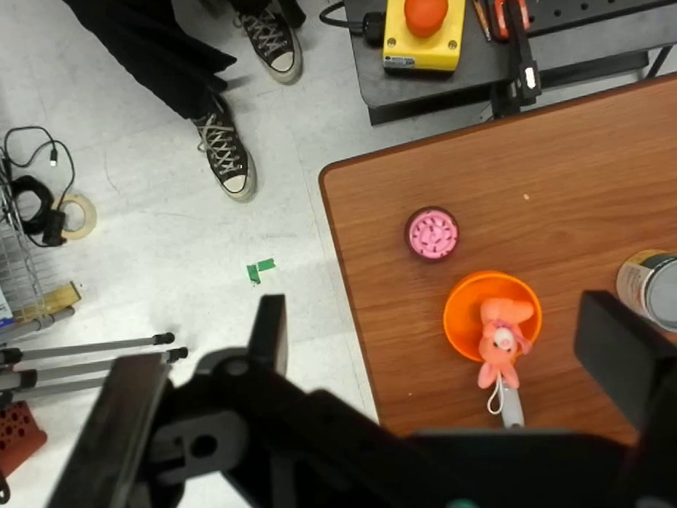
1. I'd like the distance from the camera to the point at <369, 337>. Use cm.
54.6
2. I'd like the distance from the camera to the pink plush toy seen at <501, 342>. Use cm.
48.6
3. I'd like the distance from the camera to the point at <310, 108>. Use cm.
126.5
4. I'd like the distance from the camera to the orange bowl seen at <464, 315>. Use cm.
53.1
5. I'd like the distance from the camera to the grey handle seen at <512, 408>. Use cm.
51.2
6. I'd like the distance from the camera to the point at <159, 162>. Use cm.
131.6
